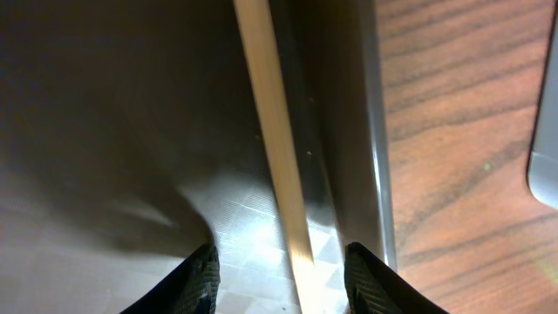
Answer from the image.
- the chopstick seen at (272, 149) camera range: 0.086 m.
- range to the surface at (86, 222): 0.084 m.
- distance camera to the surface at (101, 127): 0.073 m.
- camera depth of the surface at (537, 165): 0.112 m.
